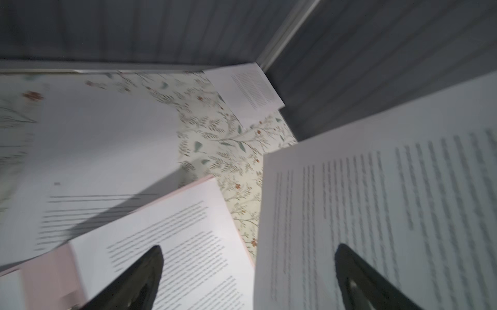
Compared with the jaws, the sheet at <187, 223> is off to the left.
For the fingertips to be even with the sheet at <187, 223>, the arm must advance 7.2 in.
